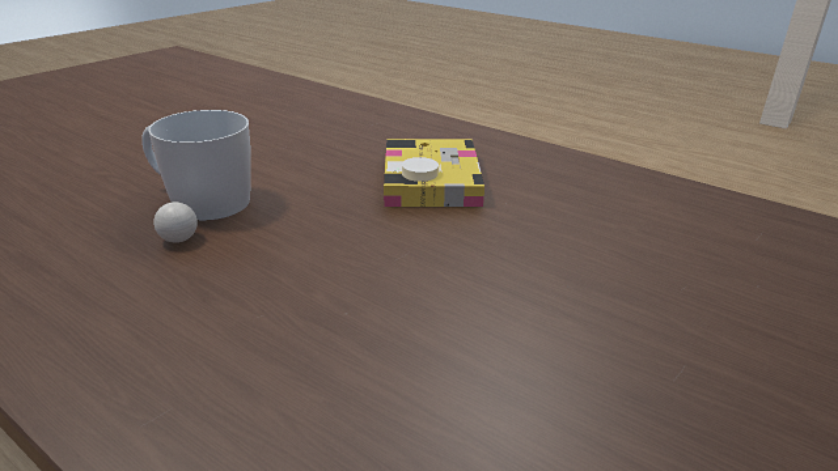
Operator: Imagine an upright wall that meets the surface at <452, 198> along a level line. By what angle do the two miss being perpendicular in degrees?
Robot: 90
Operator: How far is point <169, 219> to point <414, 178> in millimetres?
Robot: 257
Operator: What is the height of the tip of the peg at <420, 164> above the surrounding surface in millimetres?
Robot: 11
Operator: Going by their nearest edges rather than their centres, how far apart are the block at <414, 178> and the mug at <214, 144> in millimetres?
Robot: 146
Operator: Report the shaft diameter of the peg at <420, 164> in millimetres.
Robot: 42
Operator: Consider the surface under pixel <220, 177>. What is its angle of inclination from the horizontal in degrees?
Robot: 85
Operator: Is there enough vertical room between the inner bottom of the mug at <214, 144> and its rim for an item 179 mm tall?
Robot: No.
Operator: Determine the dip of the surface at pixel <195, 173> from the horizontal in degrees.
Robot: 85
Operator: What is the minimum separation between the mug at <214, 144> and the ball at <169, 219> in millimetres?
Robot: 19
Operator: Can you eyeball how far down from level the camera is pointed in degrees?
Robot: 30
